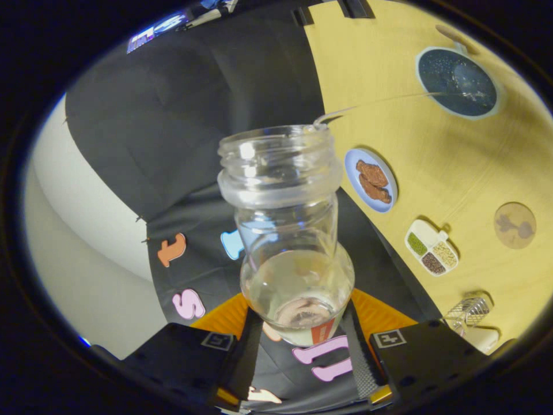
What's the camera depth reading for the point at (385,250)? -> Approx. 24.2 inches.
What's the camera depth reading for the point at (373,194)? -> Approx. 17.5 inches.
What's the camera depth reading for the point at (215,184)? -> Approx. 37.9 inches.
